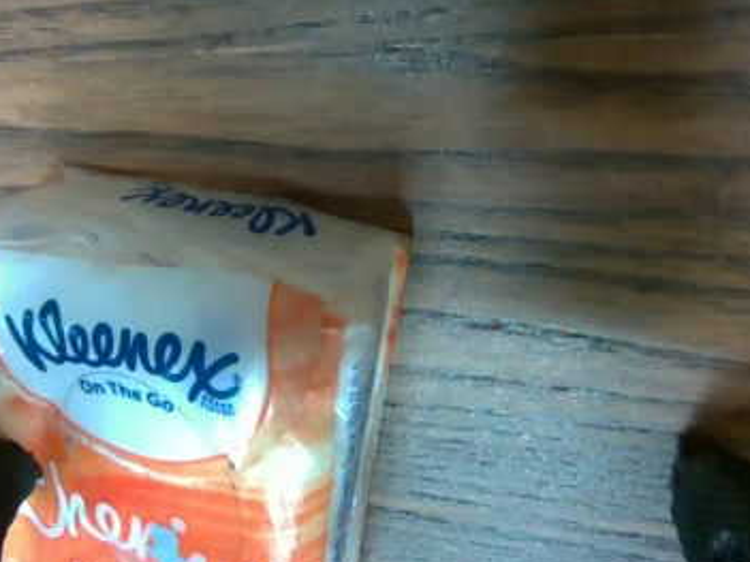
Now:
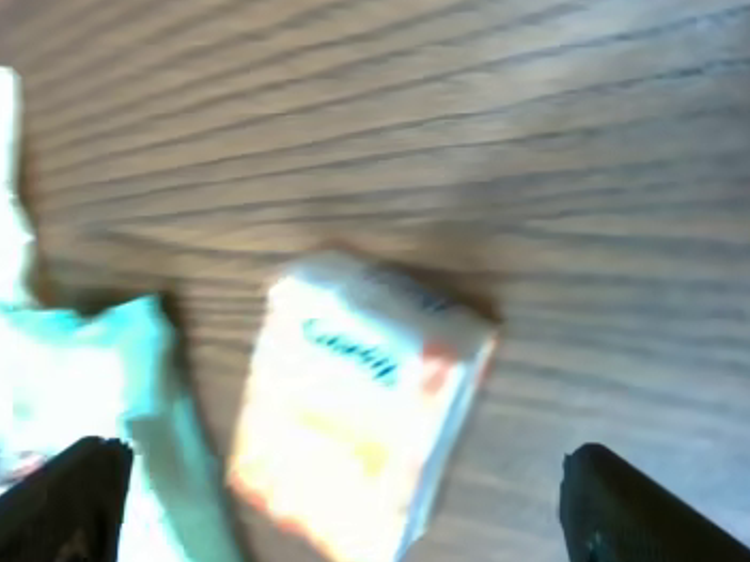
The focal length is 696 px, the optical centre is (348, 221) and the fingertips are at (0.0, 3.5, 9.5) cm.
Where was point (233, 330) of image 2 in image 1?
out of view
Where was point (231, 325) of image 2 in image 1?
out of view
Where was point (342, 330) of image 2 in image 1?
[106, 317]
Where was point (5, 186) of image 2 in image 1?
out of view
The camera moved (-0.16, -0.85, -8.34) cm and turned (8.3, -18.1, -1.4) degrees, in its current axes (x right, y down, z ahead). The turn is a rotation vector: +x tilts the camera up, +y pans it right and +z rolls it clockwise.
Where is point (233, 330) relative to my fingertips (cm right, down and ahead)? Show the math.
Same point in image 1: out of view, so can't triangulate
Depth ≈ 21.6 cm
Right of the camera = (x − centre x) × depth ÷ focal length = (233 − 348) × 21.6 ÷ 696 = -3.6 cm
Down from the camera = (y − centre y) × depth ÷ focal length = (330 − 221) × 21.6 ÷ 696 = 3.4 cm
From the fingertips = (right, down, depth) − fingertips = (-3.6, 3.4, 21.6) − (0.0, 3.5, 9.5) = (-3.6, -0.1, 12.1) cm
Between the fingers? no
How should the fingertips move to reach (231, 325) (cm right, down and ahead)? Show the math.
Same point in image 1: out of view, so can't triangulate
Depth ≈ 21.7 cm
Right of the camera = (x − centre x) × depth ÷ focal length = (231 − 348) × 21.7 ÷ 696 = -3.6 cm
Down from the camera = (y − centre y) × depth ÷ focal length = (325 − 221) × 21.7 ÷ 696 = 3.2 cm
From the fingertips = (right, down, depth) − fingertips = (-3.6, 3.2, 21.7) − (0.0, 3.5, 9.5) = (-3.6, -0.3, 12.2) cm
Between the fingers? no
